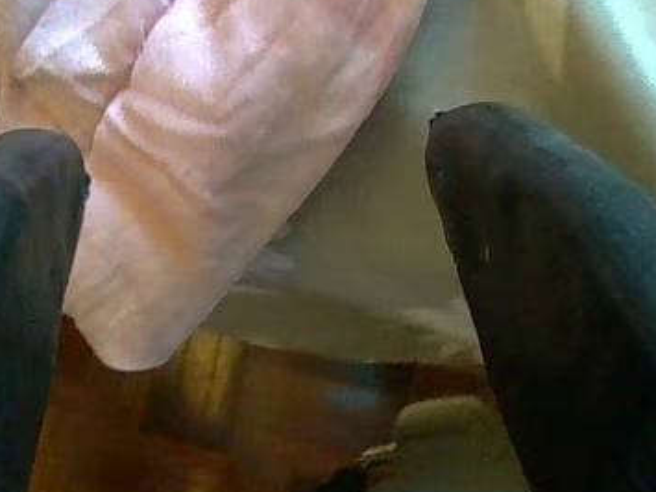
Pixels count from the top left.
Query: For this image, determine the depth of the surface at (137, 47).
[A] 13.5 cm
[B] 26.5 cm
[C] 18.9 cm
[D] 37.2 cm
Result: [A] 13.5 cm
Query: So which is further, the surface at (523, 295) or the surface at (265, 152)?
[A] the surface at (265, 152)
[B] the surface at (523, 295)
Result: [A] the surface at (265, 152)
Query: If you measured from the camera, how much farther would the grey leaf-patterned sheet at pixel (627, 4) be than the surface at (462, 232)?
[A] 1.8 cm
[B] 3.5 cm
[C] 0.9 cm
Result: [B] 3.5 cm
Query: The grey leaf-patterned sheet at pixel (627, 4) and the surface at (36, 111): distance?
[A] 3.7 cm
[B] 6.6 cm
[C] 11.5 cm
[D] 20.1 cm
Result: [C] 11.5 cm
